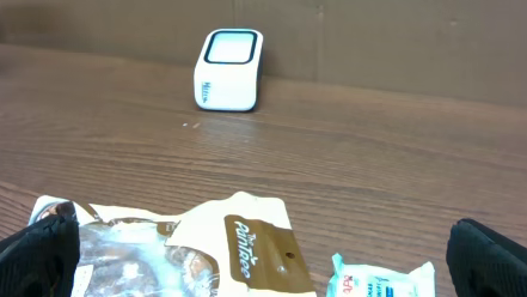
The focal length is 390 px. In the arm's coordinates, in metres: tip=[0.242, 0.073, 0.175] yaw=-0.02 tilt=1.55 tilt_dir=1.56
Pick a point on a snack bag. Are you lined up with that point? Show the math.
Snack bag: pixel (208, 252)
Where the gripper would land if it went straight down: below the image
Gap right in the image: about -0.047 m
Gap up in the image: about 0.140 m
Image right, in the arm's axes = (cos(yaw), sin(yaw)) = (cos(-0.02), sin(-0.02)) = (1.000, -0.020)
Image up, in the arm's axes = (-sin(yaw), cos(yaw)) = (0.020, 1.000)
Move = gap right * image right + gap up * image up = -0.047 * (1.000, -0.020) + 0.140 * (0.020, 1.000) = (-0.044, 0.141) m
Goal = tip + move = (0.242, 0.073) + (-0.044, 0.141) = (0.198, 0.214) m
Length of the move = sqrt((-0.044)^2 + 0.141^2) = 0.148 m
Lined up (within 0.02 m)? 0.148 >= 0.02, so no
